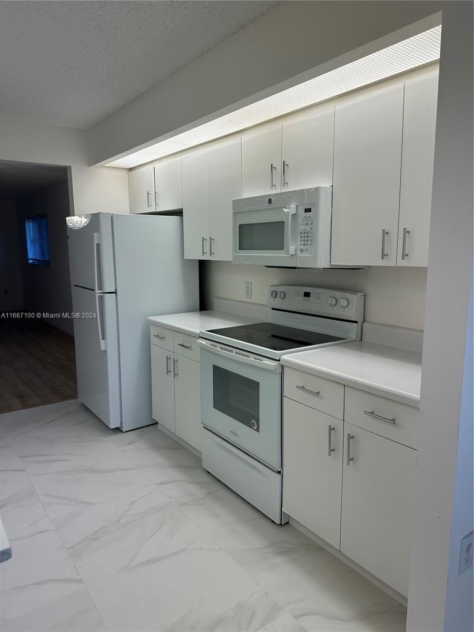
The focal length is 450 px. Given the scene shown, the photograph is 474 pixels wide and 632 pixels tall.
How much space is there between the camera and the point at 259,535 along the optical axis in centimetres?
226

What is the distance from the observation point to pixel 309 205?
2.29 meters

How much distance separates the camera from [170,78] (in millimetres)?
2779

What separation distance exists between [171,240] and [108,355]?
1010mm

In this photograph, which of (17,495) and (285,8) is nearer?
(285,8)

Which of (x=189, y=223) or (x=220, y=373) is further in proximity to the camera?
(x=189, y=223)

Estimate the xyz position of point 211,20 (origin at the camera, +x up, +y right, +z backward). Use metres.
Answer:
(1.35, -0.11, -2.07)

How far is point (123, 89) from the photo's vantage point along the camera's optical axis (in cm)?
298

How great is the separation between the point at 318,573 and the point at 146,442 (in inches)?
67.2

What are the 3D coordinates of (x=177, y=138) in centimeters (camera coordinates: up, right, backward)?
(120, -41, -306)

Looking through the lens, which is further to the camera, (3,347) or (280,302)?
(3,347)

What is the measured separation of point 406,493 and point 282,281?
1.67m

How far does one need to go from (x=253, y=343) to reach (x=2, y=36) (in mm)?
1970

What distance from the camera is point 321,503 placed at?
6.72 feet

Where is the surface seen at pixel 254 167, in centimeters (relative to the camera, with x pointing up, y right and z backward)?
(90, 10, -274)

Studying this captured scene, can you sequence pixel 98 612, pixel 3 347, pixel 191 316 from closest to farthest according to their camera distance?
pixel 98 612 → pixel 191 316 → pixel 3 347

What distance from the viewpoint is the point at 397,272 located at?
230cm

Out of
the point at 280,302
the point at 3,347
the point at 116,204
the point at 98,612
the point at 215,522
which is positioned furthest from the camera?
the point at 3,347

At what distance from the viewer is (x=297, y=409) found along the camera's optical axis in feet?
6.98

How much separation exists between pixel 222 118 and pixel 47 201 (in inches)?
226

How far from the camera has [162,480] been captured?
2805 mm

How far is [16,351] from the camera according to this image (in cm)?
619

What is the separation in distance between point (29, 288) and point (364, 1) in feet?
28.9
